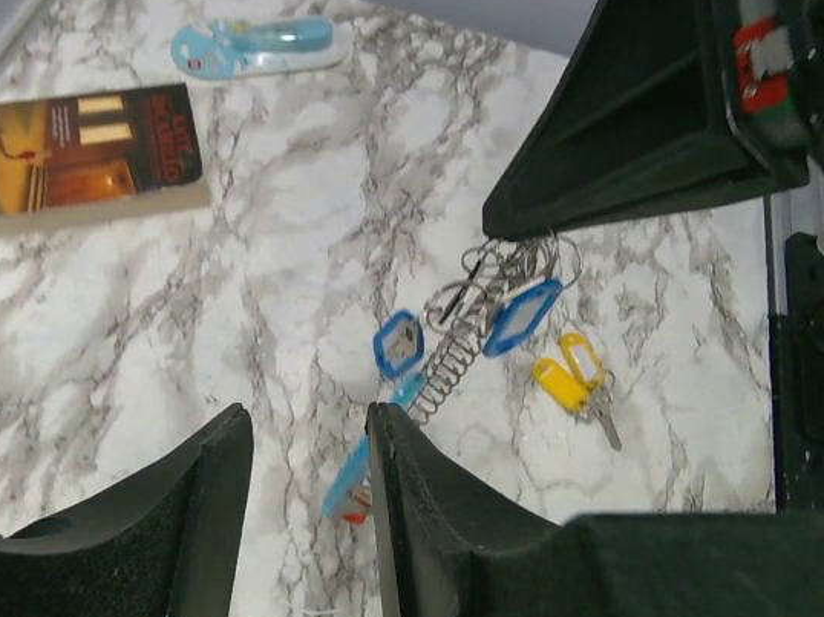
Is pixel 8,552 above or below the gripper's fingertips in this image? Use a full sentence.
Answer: In the image, pixel 8,552 is below the gripper's fingertips.
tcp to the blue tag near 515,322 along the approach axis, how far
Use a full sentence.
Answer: Along the tool axis, the blue tag near 515,322 sits beyond the tool tip by 5.5 centimeters.
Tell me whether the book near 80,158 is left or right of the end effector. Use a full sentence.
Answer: With respect to the fingers, the book near 80,158 is located on the left.
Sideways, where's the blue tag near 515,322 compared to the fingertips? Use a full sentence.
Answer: The side-to-side move that centers the gripper on the blue tag near 515,322 is 6.8 centimeters to the right.
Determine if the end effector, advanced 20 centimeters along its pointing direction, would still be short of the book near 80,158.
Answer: Yes
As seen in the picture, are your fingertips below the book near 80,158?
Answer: Yes.
